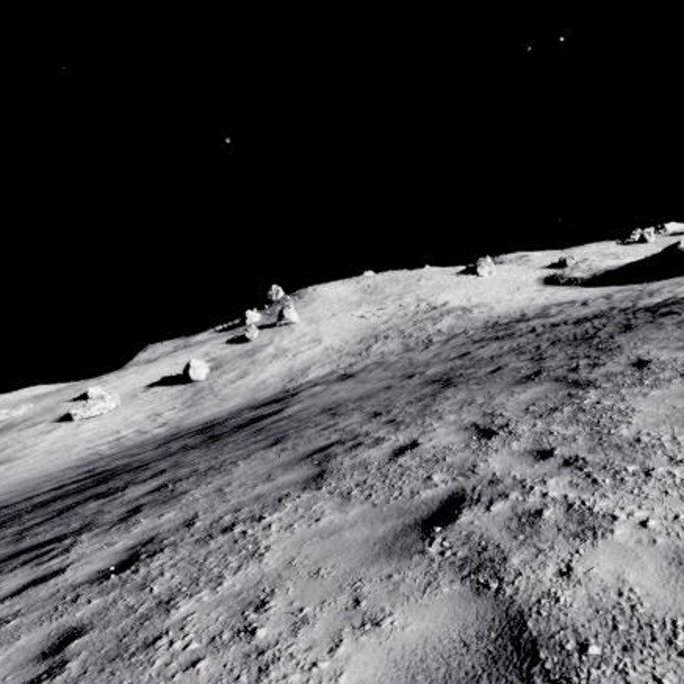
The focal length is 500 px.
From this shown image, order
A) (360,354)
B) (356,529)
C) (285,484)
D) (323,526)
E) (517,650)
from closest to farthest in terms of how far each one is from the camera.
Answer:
1. (517,650)
2. (356,529)
3. (323,526)
4. (285,484)
5. (360,354)

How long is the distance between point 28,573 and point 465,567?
497cm

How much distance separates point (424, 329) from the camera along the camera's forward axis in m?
44.2

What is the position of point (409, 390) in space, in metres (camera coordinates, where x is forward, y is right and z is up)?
(12.66, 1.77, -1.29)

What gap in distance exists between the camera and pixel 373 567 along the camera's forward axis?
131 inches

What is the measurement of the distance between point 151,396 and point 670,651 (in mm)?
47931

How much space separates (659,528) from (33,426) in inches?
1938

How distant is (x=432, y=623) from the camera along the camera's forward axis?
2.55m

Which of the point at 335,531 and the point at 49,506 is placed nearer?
the point at 335,531

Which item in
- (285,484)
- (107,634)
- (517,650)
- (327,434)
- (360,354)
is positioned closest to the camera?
(517,650)

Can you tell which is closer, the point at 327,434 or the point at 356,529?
the point at 356,529

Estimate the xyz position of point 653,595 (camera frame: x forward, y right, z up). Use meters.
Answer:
(2.28, 1.54, -1.25)

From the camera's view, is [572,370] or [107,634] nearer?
[107,634]

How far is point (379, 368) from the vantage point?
28023mm

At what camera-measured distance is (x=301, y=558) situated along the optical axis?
379cm

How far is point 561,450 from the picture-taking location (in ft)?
15.1

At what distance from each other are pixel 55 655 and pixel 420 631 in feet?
8.17

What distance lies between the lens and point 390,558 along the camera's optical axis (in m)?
3.38

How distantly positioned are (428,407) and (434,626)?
6.49 metres

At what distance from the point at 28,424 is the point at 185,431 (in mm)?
25471

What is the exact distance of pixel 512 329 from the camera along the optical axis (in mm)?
26195

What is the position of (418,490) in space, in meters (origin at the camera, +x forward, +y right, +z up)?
(4.57, 0.73, -1.41)

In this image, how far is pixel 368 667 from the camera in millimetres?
2360
